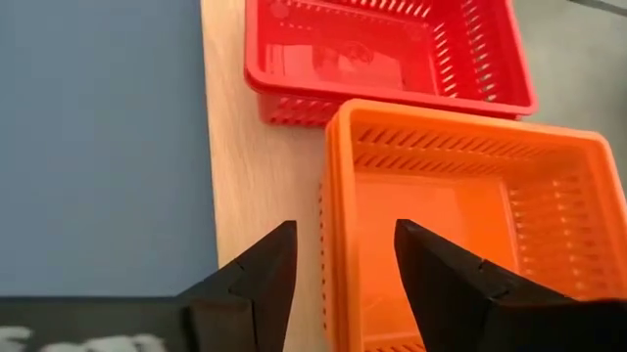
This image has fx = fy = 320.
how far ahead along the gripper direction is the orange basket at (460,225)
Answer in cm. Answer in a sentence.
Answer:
Moving straight along its axis, the tool tip reaches the level of the orange basket at (460,225) after 7.8 cm.
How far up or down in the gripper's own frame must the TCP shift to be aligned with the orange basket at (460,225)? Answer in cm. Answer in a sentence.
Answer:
The up/down offset of the orange basket at (460,225) from the tool axis, in the end effector's frame, is 4.1 cm down.
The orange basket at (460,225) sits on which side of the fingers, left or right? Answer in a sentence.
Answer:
The orange basket at (460,225) is positioned to the gripper's right.
